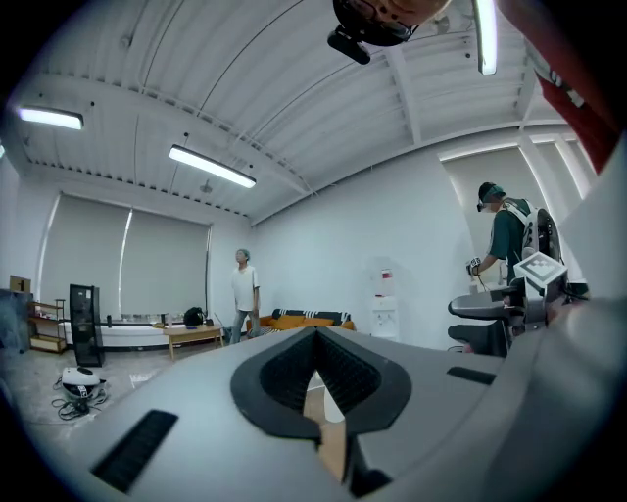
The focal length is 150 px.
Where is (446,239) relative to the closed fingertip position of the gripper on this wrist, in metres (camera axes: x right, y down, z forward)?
(1.556, -0.209, 1.305)

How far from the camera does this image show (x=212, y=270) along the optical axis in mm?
2811

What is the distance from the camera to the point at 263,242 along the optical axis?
11.204ft

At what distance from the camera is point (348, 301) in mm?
2092

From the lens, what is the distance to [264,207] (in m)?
3.37

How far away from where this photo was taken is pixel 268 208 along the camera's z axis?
3.28 meters

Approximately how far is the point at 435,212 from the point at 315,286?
6.736 ft

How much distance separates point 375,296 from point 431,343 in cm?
99.2

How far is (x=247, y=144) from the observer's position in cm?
169.9

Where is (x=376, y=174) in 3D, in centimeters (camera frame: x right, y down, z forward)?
(93.2, -118.0, 196.8)

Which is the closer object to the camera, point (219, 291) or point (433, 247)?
point (433, 247)

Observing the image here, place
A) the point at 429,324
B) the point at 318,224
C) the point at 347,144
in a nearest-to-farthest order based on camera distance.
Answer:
1. the point at 429,324
2. the point at 347,144
3. the point at 318,224

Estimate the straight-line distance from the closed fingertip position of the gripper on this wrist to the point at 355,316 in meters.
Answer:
2.16

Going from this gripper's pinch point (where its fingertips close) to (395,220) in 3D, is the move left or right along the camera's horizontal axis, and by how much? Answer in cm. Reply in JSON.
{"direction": "right", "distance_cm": 106.2}

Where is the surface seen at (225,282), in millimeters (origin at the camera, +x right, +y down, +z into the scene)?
(-1965, 668, 2977)

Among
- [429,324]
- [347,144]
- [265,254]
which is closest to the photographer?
[429,324]

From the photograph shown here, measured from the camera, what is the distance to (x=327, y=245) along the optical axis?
7.816 feet

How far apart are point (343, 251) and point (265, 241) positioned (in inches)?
76.76

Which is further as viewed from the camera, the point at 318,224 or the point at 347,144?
the point at 318,224

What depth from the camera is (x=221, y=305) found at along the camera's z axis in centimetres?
281.2

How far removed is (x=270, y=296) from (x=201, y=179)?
2.83m

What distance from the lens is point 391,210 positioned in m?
1.83

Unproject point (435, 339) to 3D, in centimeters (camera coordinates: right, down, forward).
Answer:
(148.4, 106.7, 135.9)

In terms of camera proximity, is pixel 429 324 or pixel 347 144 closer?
pixel 429 324

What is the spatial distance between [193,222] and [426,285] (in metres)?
4.23

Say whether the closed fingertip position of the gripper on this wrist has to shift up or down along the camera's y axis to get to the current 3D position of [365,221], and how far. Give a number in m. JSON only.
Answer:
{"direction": "up", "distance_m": 0.510}

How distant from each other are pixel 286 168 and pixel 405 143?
5.947 feet
